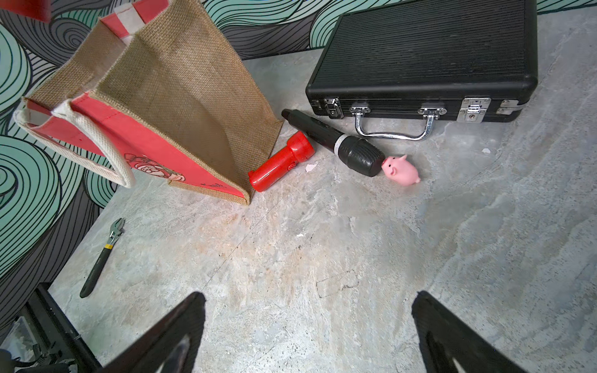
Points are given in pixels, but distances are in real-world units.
Prompt: Compute the norm of the vector from the point at [149, 147] to the point at [448, 50]. Tell me briefly.
Response: Around 42.6 cm.

Prompt: Where along the depth axis is the point at [133, 312], counting from the camera? Tell me briefly.
Response: Looks like 37.0 cm.

Prompt: Estimate the camera's range to the point at [537, 131]. Tell me briefly.
Response: It's roughly 26.4 cm from the lens.

Prompt: Guess how far the point at [448, 50] is from the lens. Tell me briefly.
Response: 29.2 cm from the camera.

Prompt: Determine whether the point at [149, 147] or the point at [86, 74] is closer to the camera. Tell me briefly.
Response: Pretty sure it's the point at [149, 147].

Prompt: Along the viewing direction, how far away is the point at [63, 38]? Tell me briefly.
Response: It's about 51.2 cm away.

Prompt: does the camera sit more than 20 cm from the point at [227, 166]
True or false?
Response: true

